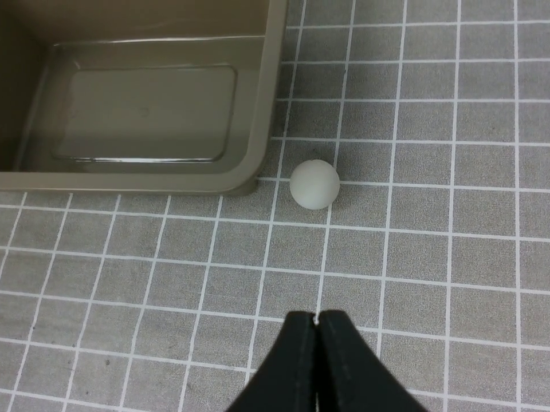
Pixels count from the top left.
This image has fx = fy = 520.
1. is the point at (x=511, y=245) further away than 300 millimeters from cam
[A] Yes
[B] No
[A] Yes
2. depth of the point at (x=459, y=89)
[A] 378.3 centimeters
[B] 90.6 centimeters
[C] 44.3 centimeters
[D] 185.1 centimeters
[C] 44.3 centimeters
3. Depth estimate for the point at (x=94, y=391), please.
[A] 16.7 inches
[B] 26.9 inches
[A] 16.7 inches
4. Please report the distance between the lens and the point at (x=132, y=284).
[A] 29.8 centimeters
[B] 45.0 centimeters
[B] 45.0 centimeters
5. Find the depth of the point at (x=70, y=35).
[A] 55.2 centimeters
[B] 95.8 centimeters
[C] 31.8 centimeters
[A] 55.2 centimeters
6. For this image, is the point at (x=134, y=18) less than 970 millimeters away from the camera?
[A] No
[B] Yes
[B] Yes
